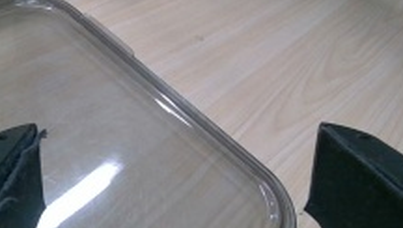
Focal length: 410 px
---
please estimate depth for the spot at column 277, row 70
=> around 29.4 centimeters
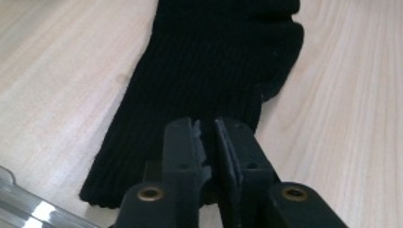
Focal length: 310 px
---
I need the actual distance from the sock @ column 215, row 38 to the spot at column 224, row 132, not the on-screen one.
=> around 9.3 centimeters
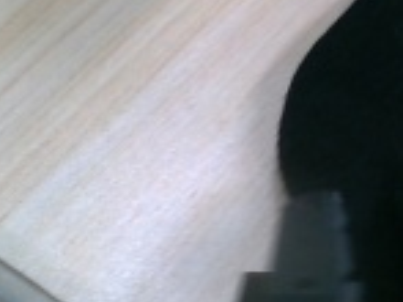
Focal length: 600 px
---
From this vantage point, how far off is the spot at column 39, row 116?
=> around 12.4 centimeters
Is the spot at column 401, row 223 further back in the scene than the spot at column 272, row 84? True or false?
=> false
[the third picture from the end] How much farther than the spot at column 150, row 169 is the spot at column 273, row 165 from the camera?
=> around 3.6 centimeters
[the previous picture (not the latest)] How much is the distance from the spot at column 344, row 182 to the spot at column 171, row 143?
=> around 10.6 centimeters
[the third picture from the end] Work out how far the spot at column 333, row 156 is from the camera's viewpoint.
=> around 9.3 centimeters
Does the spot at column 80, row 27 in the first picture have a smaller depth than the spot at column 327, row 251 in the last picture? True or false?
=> false
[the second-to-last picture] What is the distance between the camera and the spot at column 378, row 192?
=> around 15.8 centimeters
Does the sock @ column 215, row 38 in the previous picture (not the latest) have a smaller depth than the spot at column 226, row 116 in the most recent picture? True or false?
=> false
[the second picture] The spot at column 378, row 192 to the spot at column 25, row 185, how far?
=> around 15.9 centimeters
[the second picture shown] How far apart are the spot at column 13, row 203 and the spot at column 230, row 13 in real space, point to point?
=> around 14.9 centimeters
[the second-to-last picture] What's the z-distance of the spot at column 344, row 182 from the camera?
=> around 15.5 centimeters
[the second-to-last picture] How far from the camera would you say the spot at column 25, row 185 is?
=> around 11.0 centimeters
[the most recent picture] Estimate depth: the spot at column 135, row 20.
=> around 13.7 centimeters
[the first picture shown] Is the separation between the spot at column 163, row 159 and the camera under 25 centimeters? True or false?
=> true
